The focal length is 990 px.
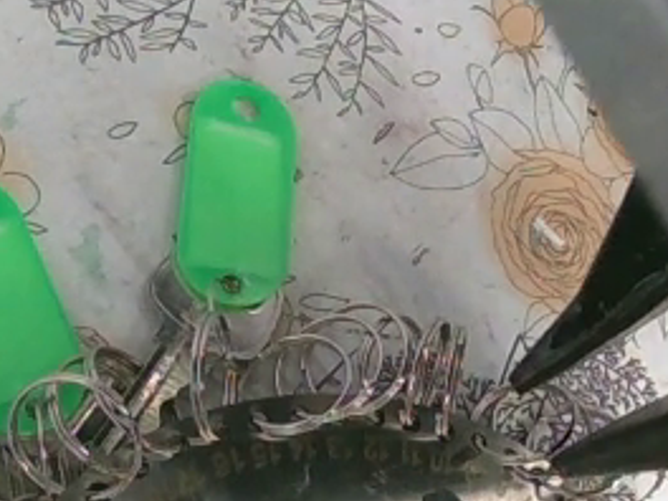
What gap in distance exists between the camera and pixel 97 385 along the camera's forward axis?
164mm

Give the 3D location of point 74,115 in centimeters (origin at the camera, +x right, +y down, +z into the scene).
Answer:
(-4.8, -2.5, 19.2)

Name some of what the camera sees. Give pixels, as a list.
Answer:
- keyring (332, 441)

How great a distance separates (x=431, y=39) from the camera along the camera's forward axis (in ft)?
0.763

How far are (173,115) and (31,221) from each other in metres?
0.036

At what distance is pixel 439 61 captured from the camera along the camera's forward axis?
0.759 ft

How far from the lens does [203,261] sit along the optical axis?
18.6cm

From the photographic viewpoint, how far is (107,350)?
177mm

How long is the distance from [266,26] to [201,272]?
0.060 m

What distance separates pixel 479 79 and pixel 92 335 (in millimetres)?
110

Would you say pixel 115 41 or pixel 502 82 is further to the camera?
pixel 502 82

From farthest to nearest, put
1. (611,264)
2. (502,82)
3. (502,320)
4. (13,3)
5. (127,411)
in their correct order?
(502,82)
(502,320)
(13,3)
(127,411)
(611,264)

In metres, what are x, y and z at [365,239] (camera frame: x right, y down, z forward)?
(0.007, -0.002, 0.209)

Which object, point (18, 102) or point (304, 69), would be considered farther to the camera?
point (304, 69)

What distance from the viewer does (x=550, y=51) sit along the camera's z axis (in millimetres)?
245

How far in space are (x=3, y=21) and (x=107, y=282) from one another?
0.053 metres

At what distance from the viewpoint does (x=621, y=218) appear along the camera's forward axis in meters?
0.143

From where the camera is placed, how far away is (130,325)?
0.183 m
